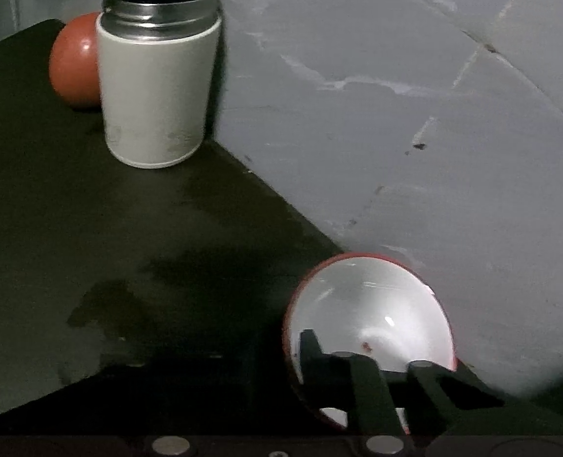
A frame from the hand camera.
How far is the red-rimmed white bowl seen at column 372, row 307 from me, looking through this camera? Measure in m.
0.19 m

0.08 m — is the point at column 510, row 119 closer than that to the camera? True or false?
false

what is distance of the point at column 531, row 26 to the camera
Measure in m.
0.09 m

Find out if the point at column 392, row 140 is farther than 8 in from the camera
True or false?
false

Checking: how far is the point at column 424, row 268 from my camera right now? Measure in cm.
19 cm

